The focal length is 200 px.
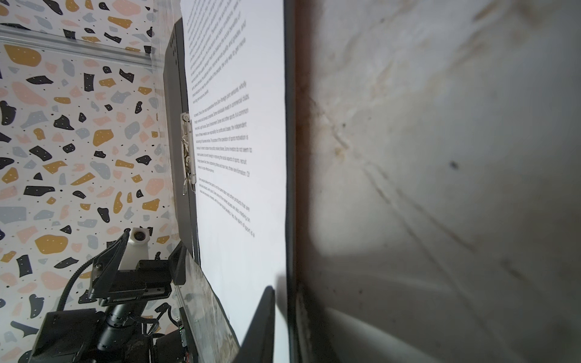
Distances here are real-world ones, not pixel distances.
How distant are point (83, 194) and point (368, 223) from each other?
866 millimetres

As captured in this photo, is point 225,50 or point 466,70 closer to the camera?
point 466,70

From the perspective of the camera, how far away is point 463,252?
0.045m

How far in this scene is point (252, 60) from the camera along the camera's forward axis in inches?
3.73

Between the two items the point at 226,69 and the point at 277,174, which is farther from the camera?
the point at 226,69

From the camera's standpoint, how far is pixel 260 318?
0.237 ft

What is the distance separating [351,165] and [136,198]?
834 mm

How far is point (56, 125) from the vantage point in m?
0.599

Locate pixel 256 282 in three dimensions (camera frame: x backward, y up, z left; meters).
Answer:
(-0.123, -0.058, 0.018)

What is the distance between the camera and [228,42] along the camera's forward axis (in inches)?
4.58

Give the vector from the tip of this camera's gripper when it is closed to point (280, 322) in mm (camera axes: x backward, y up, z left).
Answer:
(-7, -16, 2)

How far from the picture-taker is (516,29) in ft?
0.118

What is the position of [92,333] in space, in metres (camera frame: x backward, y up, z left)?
(-0.327, -0.232, 0.314)

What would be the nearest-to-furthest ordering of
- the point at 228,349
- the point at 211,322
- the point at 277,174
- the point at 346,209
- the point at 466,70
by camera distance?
the point at 466,70, the point at 346,209, the point at 277,174, the point at 228,349, the point at 211,322

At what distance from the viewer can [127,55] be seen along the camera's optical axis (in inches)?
26.49

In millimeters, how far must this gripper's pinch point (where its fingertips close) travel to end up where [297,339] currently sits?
17

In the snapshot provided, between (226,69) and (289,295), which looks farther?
(226,69)

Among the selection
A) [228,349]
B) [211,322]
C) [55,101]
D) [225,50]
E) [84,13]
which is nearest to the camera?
[225,50]

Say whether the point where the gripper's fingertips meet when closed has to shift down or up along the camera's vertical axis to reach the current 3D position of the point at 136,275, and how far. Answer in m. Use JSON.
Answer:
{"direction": "down", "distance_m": 0.103}

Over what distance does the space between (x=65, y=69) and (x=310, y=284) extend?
0.921 metres

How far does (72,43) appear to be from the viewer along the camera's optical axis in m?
0.599

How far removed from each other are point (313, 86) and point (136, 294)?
41.3cm

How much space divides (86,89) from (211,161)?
0.768 metres

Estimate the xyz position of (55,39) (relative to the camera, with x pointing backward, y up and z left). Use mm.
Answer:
(-579, 376, 659)

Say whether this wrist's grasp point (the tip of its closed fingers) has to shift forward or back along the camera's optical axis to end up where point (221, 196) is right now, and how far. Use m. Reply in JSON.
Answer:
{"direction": "forward", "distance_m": 0.066}

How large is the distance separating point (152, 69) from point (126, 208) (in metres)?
0.453

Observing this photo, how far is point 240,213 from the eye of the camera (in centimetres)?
12.9
